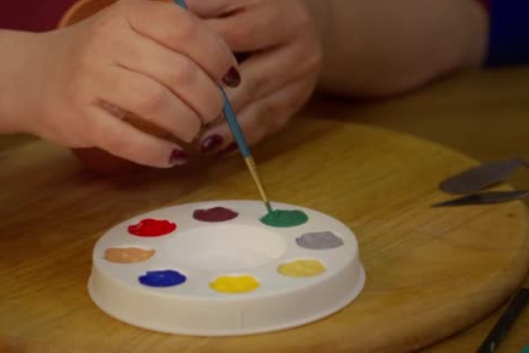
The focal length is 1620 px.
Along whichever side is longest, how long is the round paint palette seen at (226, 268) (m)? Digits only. 0.143
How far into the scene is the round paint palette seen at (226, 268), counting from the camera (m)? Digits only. 0.860
